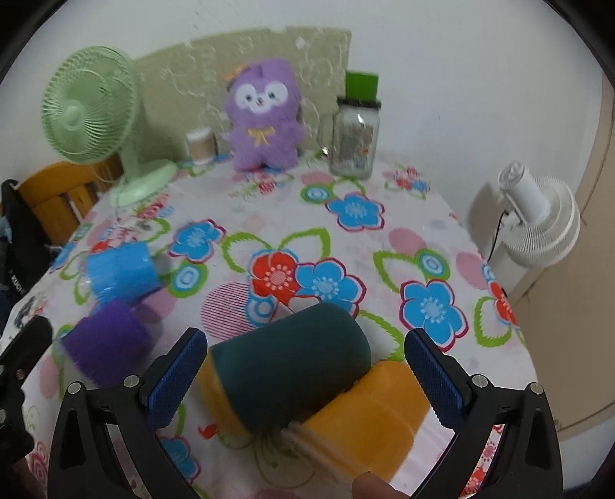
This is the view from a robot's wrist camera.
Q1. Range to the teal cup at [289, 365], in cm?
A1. The depth is 12.6cm.

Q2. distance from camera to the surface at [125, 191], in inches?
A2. Depth: 13.7in.

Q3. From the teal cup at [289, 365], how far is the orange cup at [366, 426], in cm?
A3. My estimate is 5.6cm.

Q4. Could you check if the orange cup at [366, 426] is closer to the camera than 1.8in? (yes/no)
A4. no

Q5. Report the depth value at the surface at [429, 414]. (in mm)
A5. The camera is 143mm from the surface at [429, 414].

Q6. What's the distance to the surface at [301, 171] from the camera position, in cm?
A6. 40.4cm from the camera.

